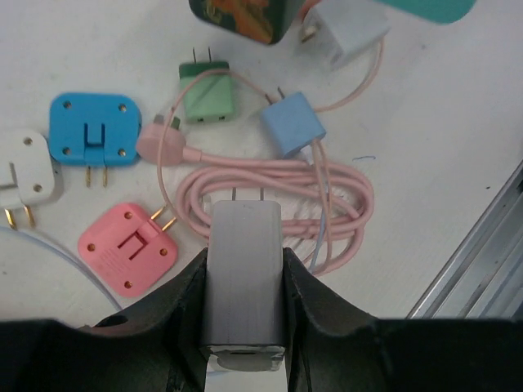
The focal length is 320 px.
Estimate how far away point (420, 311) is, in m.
0.305
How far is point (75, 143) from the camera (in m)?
0.241
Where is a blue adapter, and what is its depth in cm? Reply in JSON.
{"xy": [92, 130], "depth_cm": 24.4}
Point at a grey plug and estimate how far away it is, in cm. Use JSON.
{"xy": [243, 234], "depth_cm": 12.1}
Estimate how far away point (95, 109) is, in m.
0.245
